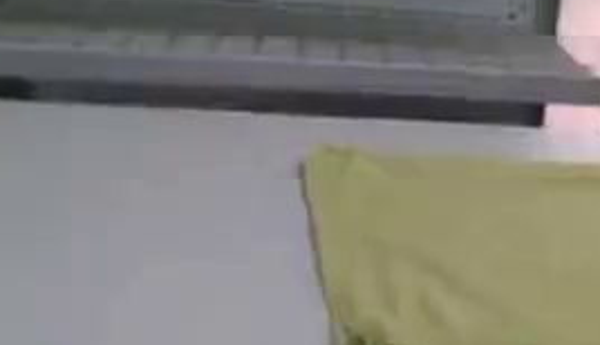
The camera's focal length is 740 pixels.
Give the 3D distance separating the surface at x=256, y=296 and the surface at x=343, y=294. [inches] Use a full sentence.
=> The straight-line distance between the surface at x=256, y=296 and the surface at x=343, y=294 is 1.5in.
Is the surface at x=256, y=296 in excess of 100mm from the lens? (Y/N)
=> Y.
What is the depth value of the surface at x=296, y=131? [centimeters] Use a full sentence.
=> From the viewpoint of this photo, the surface at x=296, y=131 is 52.2cm away.
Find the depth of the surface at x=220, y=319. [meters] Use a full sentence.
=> Looking through the camera, the surface at x=220, y=319 is about 0.298m away.
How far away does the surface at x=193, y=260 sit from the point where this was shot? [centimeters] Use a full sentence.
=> In this image, the depth of the surface at x=193, y=260 is roughly 34.3cm.
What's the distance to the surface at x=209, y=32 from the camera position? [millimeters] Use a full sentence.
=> The camera is separated from the surface at x=209, y=32 by 1108mm.
